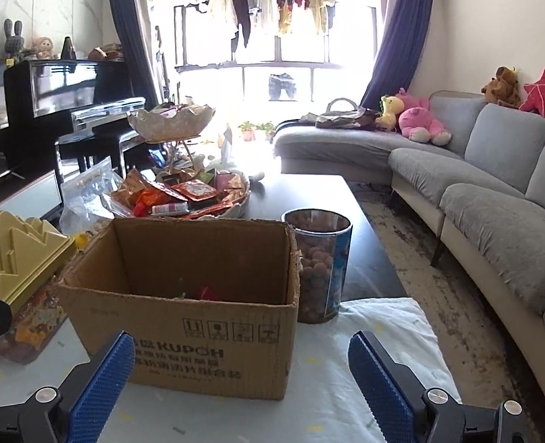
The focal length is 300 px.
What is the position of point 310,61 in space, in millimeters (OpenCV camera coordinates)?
(553, -2131, 3622)

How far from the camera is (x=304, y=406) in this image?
0.286 m

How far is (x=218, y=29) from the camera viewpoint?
290.5cm

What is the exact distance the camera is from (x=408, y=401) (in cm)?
6.8

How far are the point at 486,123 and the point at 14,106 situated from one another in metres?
2.926

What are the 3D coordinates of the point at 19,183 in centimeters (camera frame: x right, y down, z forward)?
(-135.3, -24.4, 120.4)

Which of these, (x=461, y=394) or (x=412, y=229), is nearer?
(x=461, y=394)

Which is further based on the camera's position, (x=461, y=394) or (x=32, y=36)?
(x=32, y=36)

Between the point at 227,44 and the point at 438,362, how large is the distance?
161.32 inches

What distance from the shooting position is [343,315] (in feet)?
1.374

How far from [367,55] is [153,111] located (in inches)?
133.86

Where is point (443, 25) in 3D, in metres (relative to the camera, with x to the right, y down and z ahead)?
(1.654, -1.867, 2.068)

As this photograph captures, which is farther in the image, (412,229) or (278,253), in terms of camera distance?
(412,229)

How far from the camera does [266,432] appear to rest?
0.255 metres

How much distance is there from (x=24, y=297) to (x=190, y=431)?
274 millimetres

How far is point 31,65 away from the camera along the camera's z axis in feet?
3.771

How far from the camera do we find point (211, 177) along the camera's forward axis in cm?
64.3

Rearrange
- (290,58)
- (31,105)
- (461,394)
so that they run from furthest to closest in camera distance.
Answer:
(290,58) → (31,105) → (461,394)

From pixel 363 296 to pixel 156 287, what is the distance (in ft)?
1.077

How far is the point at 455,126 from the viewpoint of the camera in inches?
73.93

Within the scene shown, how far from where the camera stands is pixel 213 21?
2.857 m

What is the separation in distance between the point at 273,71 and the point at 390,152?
8.928ft

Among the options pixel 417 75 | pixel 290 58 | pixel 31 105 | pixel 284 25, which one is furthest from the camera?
pixel 290 58
